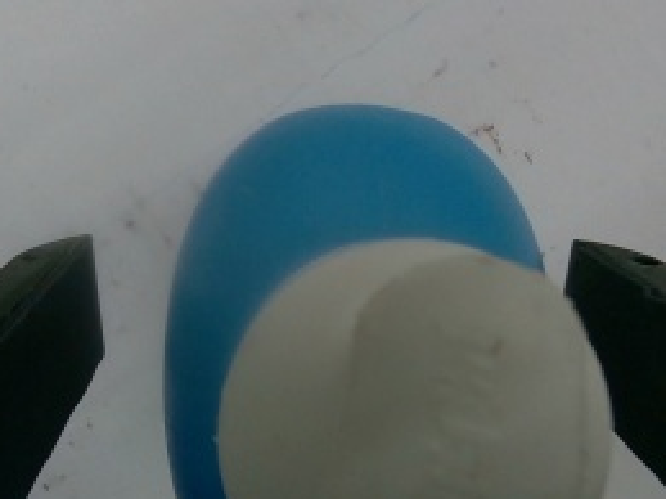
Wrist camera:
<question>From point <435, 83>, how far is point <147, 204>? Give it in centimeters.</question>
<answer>approx. 13.1 cm</answer>
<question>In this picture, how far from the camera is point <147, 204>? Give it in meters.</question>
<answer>approx. 0.225 m</answer>
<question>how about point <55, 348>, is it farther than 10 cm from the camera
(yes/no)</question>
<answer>no</answer>
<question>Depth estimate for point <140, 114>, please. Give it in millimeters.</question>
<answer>approx. 224 mm</answer>
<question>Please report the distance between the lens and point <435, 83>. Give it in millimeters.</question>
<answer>approx. 238 mm</answer>
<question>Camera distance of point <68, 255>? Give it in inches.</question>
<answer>approx. 3.4 in</answer>
